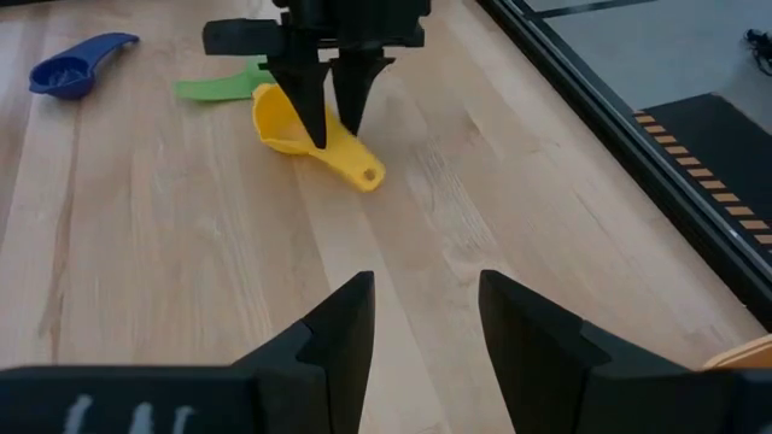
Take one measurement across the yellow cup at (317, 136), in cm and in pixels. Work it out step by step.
Physical span: about 12.6 cm
Edges: (253, 106), (384, 168)
Span in pixels = sqrt((384 - 253)^2 + (168 - 106)^2) = 145 px
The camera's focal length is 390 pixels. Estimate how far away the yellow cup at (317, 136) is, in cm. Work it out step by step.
Depth = focal length * physical span / span in pixels = 390 * 12.6 / 145 = 33.9 cm
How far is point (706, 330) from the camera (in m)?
0.286
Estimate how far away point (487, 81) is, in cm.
43.6
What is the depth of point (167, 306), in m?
0.281
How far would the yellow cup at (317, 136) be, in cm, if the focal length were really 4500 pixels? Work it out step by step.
Depth = focal length * physical span / span in pixels = 4500 * 12.6 / 145 = 391.0 cm
